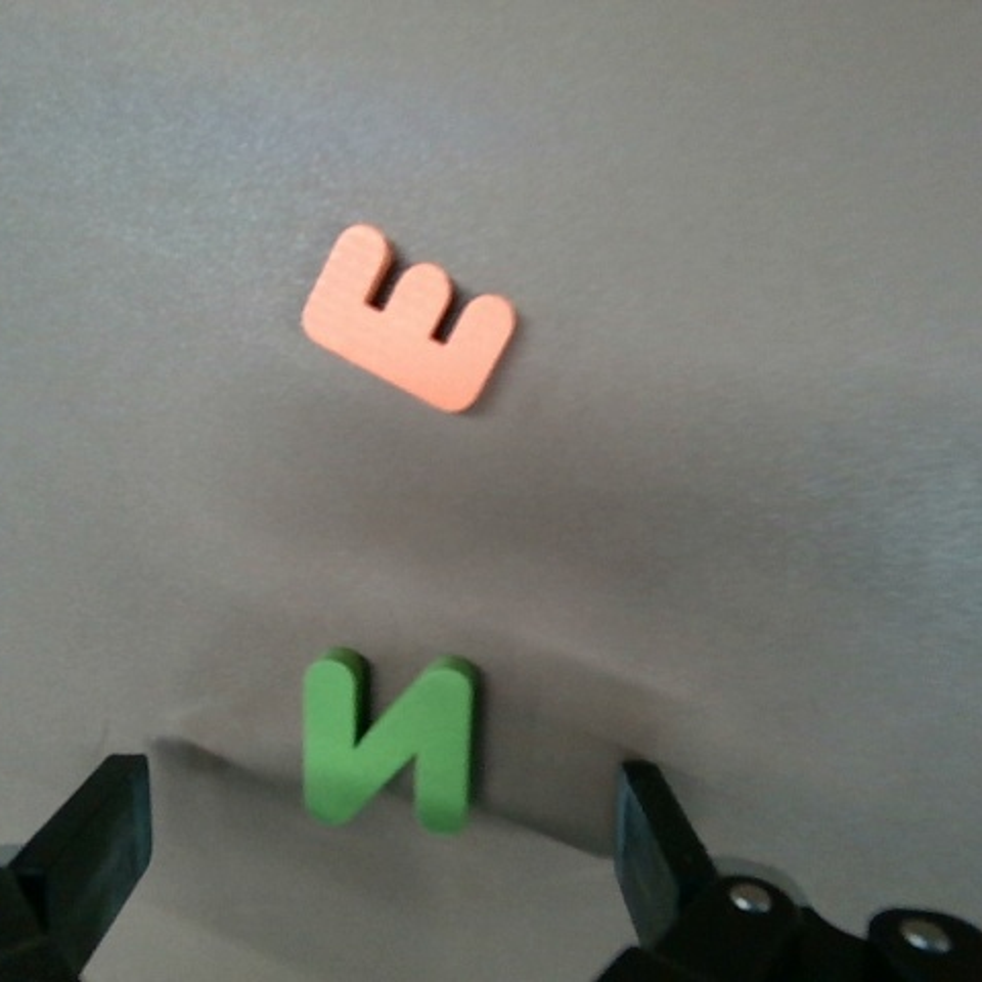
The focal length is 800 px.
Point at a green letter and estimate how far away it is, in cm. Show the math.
Pixel: (352, 757)
Endpoints: (306, 734), (471, 747)
Size in the image = √((471 - 306)² + (747 - 734)²) = 166 px
True size ≈ 3.0 cm
Depth = focal length · true size / size in the image = 800 · 3.0 / 166 = 14.5 cm
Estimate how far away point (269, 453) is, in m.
0.142
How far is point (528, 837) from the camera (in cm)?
15.0
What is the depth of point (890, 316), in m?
0.128
